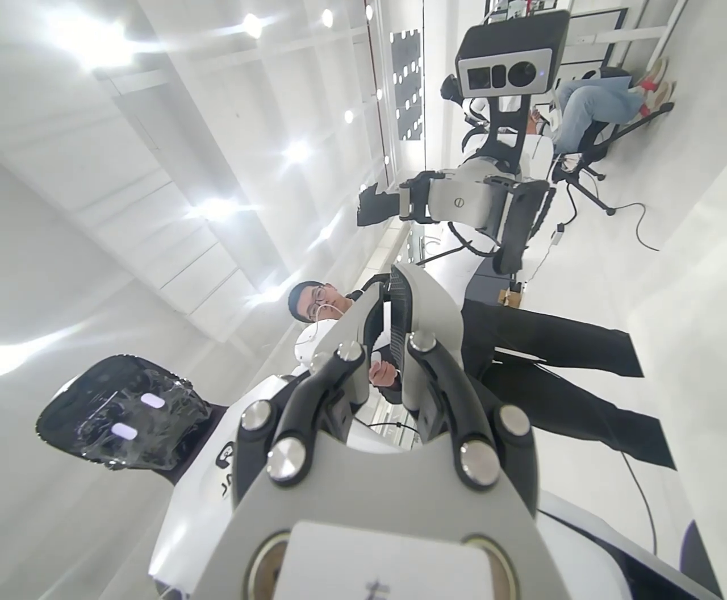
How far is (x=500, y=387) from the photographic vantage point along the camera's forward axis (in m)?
0.806

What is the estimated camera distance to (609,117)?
5.308 ft

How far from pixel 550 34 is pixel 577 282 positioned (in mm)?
2729

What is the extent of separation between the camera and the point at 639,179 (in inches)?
65.56

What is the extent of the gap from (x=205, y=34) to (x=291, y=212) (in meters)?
2.088

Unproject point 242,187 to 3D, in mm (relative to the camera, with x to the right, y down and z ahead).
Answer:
(-1896, -1229, 3343)

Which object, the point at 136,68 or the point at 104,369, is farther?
the point at 136,68

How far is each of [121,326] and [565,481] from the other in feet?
15.054

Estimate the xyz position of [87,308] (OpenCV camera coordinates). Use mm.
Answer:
(-3293, 311, 2796)

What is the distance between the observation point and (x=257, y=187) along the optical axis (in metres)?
3.506

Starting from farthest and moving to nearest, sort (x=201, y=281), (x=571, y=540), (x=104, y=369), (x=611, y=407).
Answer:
(x=201, y=281) → (x=611, y=407) → (x=104, y=369) → (x=571, y=540)

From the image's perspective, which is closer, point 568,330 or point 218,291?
point 568,330

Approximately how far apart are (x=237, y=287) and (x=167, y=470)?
3.621 m

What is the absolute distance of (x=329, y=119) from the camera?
168.18 inches

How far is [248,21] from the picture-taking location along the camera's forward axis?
3082mm

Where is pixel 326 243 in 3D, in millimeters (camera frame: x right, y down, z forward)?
(-1100, -692, 4729)

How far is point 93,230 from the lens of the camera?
100.35 inches

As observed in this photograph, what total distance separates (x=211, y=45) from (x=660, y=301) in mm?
4335

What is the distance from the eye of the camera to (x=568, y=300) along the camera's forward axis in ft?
7.952

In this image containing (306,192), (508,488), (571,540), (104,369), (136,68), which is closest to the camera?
(508,488)

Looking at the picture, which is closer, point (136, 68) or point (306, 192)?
point (136, 68)

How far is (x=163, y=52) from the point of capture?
255.2 cm

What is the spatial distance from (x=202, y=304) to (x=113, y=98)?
7.343 feet
